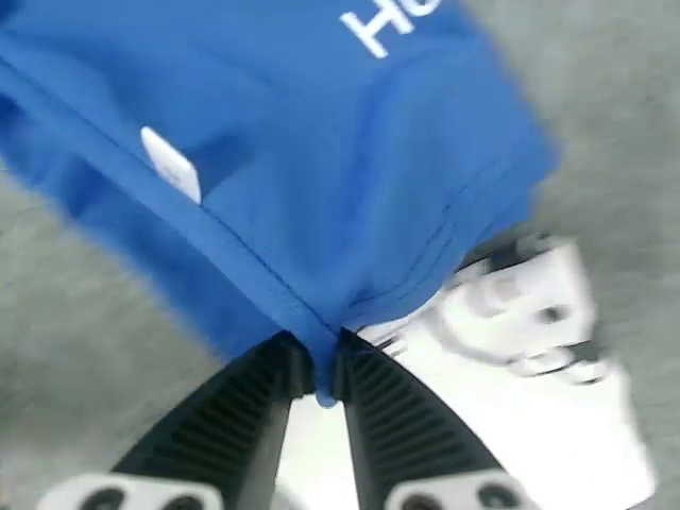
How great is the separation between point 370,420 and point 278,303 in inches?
1.74

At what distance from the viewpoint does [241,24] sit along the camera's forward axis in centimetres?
15.8

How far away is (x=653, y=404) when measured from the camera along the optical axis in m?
0.26

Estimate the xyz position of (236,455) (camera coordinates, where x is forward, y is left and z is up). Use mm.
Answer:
(87, 21, -36)

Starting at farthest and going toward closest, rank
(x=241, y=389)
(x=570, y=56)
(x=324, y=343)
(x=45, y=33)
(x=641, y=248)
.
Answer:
1. (x=641, y=248)
2. (x=570, y=56)
3. (x=45, y=33)
4. (x=324, y=343)
5. (x=241, y=389)

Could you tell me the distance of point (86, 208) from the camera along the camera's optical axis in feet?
0.57

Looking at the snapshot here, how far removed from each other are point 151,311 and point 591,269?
0.20 meters

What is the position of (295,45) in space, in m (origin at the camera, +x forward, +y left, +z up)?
(0.161, 0.018, 0.071)

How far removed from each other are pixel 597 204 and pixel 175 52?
18.2 centimetres

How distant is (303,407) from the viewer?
0.21 metres

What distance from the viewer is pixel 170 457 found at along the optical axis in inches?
3.24

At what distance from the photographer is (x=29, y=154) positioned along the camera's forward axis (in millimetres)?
163

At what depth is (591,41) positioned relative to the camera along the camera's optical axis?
0.19 metres

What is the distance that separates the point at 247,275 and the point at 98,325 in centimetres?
11.8

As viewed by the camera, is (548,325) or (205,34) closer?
(205,34)

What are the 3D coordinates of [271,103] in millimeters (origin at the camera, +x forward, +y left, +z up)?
(163, 27, 52)

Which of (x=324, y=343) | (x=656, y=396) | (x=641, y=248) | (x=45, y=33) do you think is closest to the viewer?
(x=324, y=343)

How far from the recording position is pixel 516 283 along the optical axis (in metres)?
0.20

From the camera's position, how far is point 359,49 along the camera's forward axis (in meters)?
0.16

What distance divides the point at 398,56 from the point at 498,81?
0.04 metres

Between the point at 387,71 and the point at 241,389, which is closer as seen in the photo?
the point at 241,389

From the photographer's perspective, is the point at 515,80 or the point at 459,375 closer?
the point at 515,80

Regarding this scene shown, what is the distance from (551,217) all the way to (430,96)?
86 millimetres
